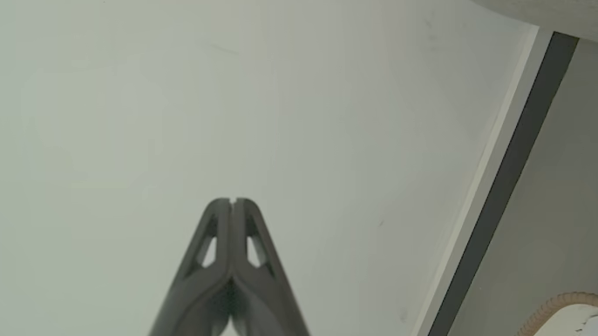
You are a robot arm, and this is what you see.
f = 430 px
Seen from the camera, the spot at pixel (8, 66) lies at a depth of 48.2cm.
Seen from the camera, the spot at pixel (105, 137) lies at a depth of 54.9cm.
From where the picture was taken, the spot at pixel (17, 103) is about 50.3cm away.
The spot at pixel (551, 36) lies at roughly 61.0cm from the camera.
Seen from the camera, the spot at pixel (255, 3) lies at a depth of 51.8cm.
